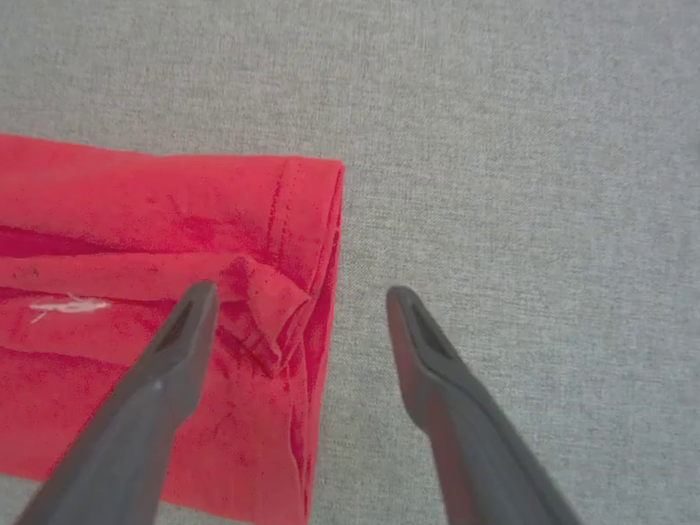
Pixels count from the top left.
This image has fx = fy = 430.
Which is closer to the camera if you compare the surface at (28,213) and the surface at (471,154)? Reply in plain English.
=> Between the surface at (28,213) and the surface at (471,154), the one closer to the camera is the surface at (28,213).
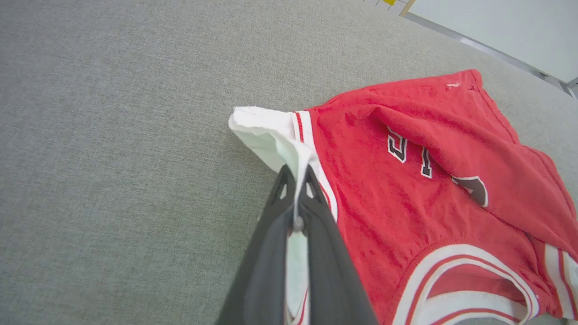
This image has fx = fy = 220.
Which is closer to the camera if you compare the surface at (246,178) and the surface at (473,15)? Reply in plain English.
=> Between the surface at (246,178) and the surface at (473,15), the one closer to the camera is the surface at (246,178).
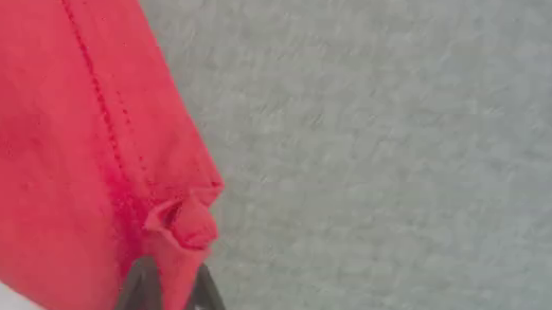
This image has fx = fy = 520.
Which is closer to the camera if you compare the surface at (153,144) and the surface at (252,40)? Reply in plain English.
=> Between the surface at (153,144) and the surface at (252,40), the one closer to the camera is the surface at (153,144).
